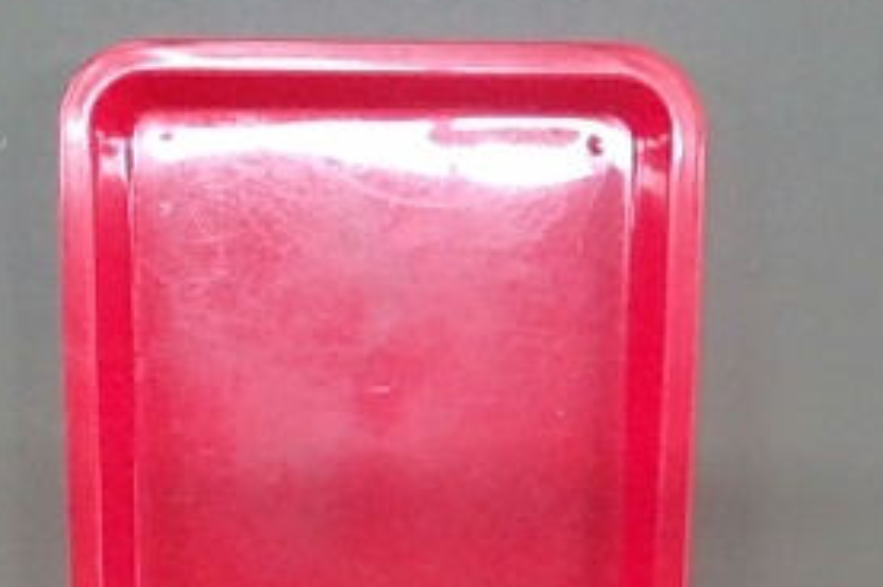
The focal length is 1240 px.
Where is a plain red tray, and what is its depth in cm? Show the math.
Pixel: (380, 438)
Edges: (68, 428), (693, 434)
Apparent size = √((693 - 68)² + (434 - 428)²) = 625 px
Actual size ≈ 26.4 cm
Distance = focal length · actual size / apparent size = 1240 · 26.4 / 625 = 52.4 cm
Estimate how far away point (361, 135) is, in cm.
53.0
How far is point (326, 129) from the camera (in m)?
0.530
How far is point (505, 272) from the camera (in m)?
0.539
